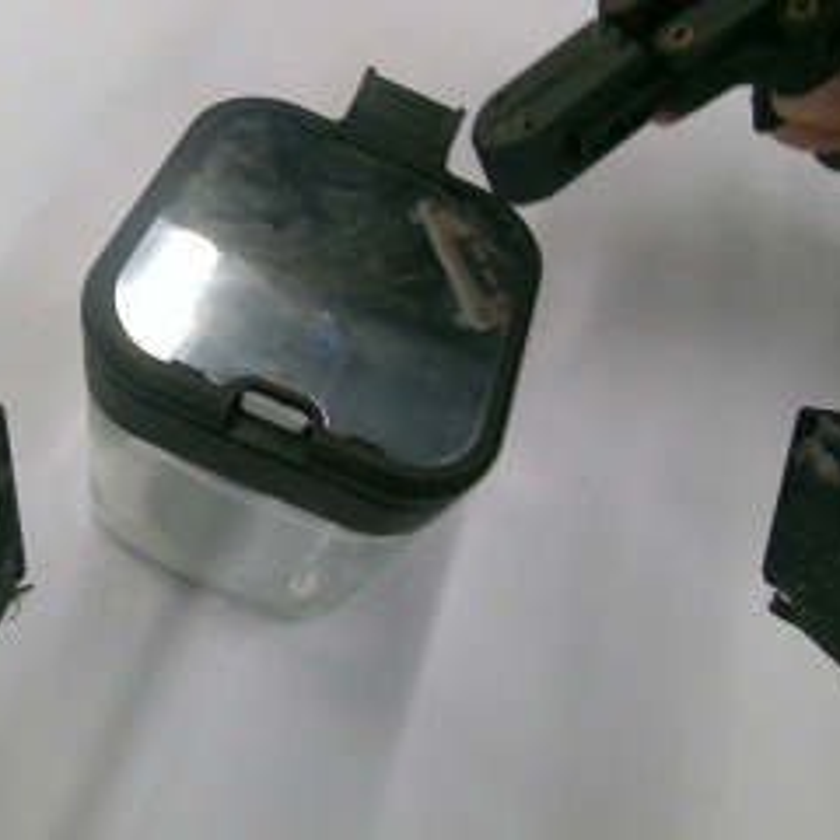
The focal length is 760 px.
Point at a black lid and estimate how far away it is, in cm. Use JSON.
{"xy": [309, 351], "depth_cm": 12.8}
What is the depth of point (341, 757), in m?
0.18
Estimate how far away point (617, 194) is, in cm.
30.6
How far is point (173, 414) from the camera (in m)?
0.12
